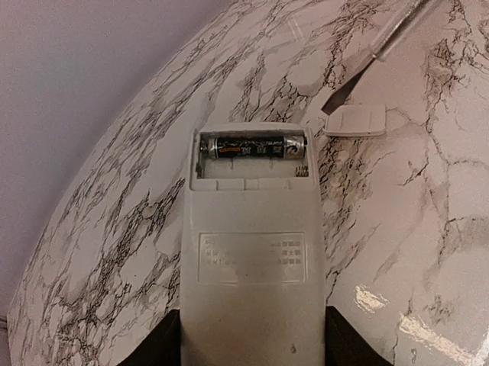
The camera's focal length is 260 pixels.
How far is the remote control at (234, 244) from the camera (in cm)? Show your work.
True size ≈ 5.2 cm
Edge pixels: (182, 244), (322, 244)
Size in the image = 322 - 182 = 140 px
Distance from the camera = focal length * true size / size in the image = 260 * 5.2 / 140 = 9.7 cm
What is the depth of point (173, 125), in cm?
32.1
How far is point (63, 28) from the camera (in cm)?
33.9
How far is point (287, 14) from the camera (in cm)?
34.5
